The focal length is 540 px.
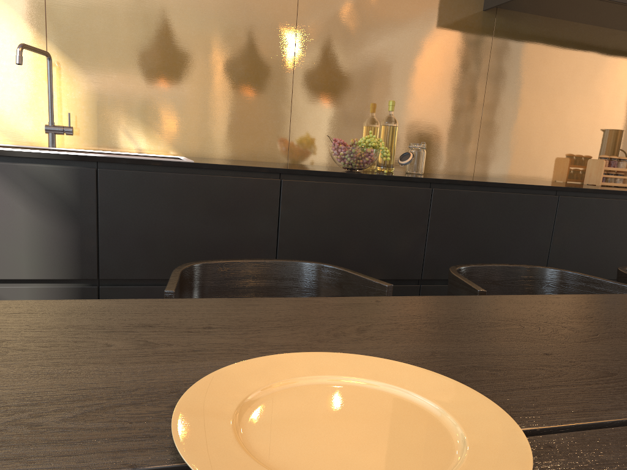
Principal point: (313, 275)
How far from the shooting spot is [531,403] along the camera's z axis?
2.17ft

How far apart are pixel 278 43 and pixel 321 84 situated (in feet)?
0.91

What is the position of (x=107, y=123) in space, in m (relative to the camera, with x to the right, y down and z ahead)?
(-0.92, -0.67, 2.40)

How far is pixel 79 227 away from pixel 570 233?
6.70ft

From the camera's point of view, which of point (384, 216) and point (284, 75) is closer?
point (384, 216)

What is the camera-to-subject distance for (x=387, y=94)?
2761mm

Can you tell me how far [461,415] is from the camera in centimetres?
59

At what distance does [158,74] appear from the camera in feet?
7.94

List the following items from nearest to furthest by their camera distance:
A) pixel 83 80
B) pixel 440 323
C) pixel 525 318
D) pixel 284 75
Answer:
pixel 440 323
pixel 525 318
pixel 83 80
pixel 284 75

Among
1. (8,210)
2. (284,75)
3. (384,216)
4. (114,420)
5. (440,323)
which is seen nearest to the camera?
(114,420)

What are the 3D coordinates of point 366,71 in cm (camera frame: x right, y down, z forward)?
(26, -102, 270)

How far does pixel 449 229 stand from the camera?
225 centimetres

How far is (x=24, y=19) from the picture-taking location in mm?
2222

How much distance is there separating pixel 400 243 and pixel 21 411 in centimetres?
179

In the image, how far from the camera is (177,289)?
112 cm

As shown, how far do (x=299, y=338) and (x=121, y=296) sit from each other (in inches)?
49.9

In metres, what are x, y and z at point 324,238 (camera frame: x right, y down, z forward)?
(0.04, -0.14, 2.09)

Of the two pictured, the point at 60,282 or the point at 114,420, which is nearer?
the point at 114,420

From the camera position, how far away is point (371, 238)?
2.15 metres

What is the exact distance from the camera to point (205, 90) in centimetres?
249

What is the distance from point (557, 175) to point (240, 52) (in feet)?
6.40

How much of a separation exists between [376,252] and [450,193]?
39 centimetres

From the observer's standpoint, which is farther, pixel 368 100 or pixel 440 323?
pixel 368 100
